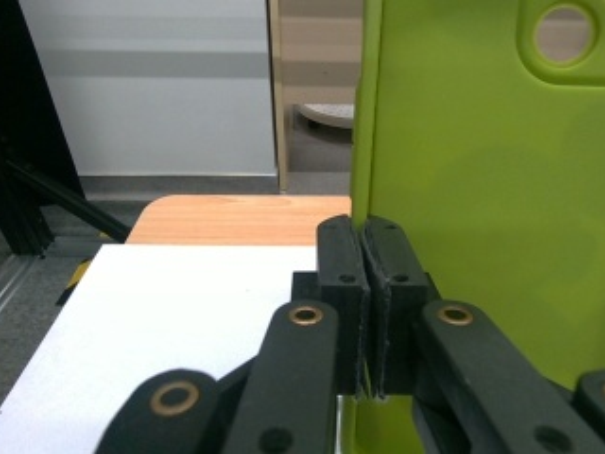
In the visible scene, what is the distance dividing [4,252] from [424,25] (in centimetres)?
154.7

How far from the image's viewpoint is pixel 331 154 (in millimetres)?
1717

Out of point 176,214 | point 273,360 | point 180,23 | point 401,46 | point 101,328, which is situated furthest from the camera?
point 180,23

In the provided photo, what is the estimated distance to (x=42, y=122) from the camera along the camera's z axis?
3.553ft

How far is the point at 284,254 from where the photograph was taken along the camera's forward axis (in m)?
0.297

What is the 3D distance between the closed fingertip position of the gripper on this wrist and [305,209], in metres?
0.252

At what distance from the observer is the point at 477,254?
0.497 ft

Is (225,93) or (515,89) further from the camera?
(225,93)

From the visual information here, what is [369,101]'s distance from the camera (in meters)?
0.110

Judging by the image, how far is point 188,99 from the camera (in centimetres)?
127.9

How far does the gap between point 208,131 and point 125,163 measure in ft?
1.072

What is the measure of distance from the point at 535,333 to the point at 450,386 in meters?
0.122

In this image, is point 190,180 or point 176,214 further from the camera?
point 190,180

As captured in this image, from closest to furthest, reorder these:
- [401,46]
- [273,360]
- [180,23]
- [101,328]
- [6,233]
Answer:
[273,360]
[401,46]
[101,328]
[180,23]
[6,233]

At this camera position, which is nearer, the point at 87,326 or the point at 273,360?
the point at 273,360

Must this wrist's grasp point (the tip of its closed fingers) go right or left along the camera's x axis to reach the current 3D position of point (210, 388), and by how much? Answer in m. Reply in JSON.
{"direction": "left", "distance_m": 0.026}

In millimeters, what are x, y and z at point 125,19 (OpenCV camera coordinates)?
(-490, -575, 1146)

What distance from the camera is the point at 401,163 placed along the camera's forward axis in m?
0.142

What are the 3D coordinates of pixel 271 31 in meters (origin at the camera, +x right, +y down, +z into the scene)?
(-0.089, -0.562, 1.176)

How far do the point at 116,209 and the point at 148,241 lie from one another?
3.952 ft

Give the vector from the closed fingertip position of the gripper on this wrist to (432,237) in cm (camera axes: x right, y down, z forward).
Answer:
(3.5, -0.3, 3.8)

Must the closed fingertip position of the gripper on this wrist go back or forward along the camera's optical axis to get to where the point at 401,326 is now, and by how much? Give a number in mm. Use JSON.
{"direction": "back", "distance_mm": 34}

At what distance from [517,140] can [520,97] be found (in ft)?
0.047

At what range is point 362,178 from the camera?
0.117 m

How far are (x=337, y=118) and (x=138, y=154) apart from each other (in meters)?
0.827

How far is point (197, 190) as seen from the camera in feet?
4.816

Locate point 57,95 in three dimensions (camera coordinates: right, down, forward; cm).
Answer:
(-75.2, -40.4, 127.4)
